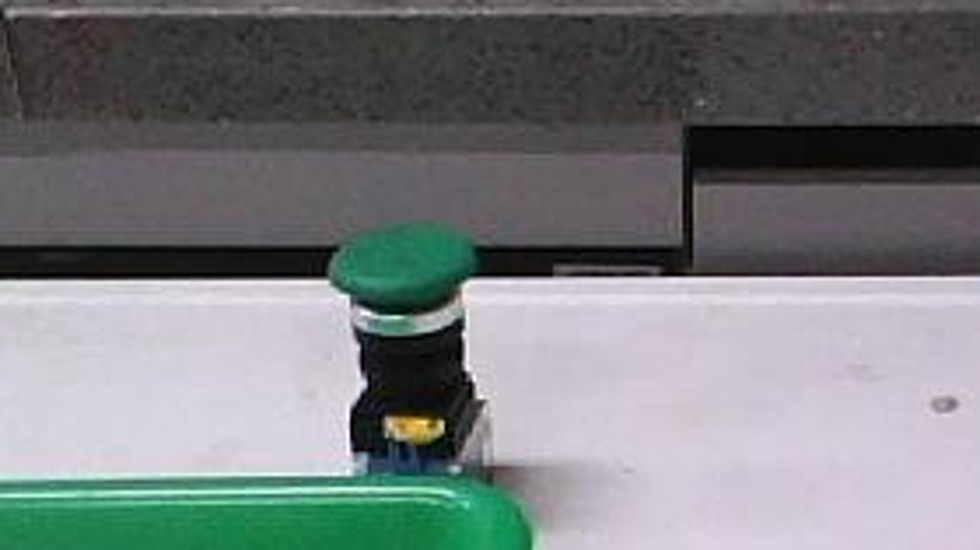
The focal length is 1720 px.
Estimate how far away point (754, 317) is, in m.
0.575
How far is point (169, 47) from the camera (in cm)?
56.9
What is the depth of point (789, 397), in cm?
52.8
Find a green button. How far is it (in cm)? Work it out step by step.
Position in the image: (407, 267)
Edges: (330, 267), (474, 267)
Apparent span = 474 - 330 = 144 px
True span ≈ 3.6 cm
Distance from the camera = focal length × true span / apparent span = 1720 × 3.6 / 144 = 43.0 cm
